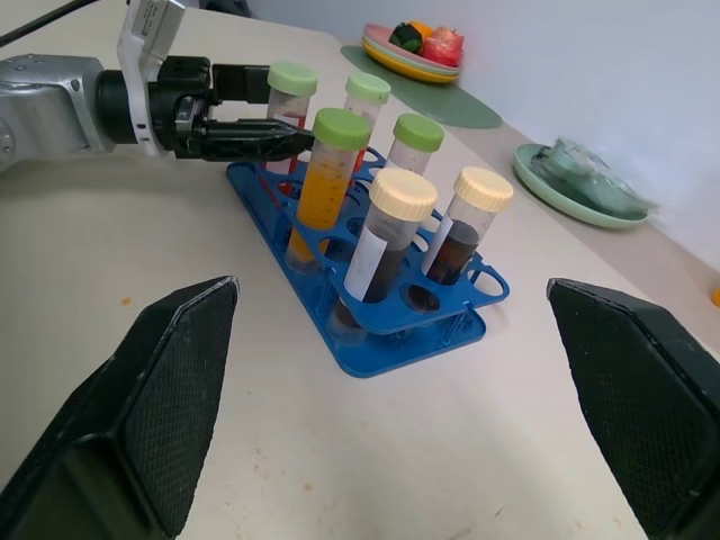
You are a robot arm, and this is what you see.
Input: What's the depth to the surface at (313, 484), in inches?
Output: It's roughly 8.5 in from the lens.
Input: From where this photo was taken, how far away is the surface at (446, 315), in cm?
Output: I'd say 28.8 cm.
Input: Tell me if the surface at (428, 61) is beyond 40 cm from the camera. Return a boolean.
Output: True
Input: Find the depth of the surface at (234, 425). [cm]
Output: The depth is 22.6 cm.
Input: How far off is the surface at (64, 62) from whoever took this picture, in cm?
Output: About 27.7 cm.
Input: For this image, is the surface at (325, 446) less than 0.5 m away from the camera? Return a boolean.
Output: True
